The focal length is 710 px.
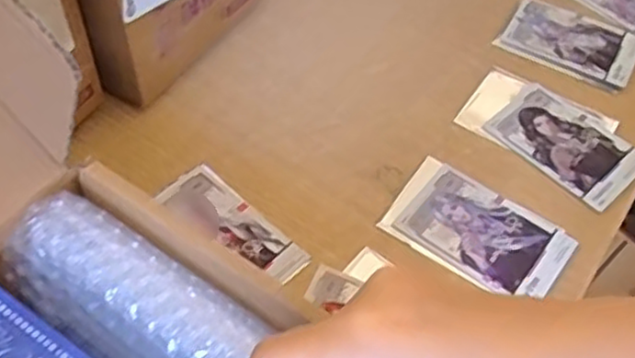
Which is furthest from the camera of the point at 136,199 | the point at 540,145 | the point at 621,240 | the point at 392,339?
the point at 621,240

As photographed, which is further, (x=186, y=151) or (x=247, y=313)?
(x=186, y=151)

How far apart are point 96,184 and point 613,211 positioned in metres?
0.33

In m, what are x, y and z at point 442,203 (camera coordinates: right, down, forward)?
(0.081, 0.016, 0.460)

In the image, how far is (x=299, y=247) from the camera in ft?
1.42

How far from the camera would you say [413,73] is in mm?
539

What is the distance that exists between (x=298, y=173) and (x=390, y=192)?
6.2 centimetres

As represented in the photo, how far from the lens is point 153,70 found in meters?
0.47

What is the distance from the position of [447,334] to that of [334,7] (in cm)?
41.5

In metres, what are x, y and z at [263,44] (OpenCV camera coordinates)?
(-0.041, -0.103, 0.546)

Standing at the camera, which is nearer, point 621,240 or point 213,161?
point 213,161

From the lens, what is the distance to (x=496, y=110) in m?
0.52

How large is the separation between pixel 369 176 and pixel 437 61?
5.06 inches

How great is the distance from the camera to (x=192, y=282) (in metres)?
0.32

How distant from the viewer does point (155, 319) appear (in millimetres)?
302

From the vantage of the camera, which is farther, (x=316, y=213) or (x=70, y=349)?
(x=316, y=213)

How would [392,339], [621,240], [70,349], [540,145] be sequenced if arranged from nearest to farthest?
[392,339] → [70,349] → [540,145] → [621,240]

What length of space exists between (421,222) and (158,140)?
0.18m

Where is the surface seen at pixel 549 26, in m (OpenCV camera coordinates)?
(0.186, -0.122, 0.571)

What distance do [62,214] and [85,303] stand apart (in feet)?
0.14

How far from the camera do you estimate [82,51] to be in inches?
17.33

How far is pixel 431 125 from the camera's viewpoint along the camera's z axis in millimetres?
503

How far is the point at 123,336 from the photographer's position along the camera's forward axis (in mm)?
308
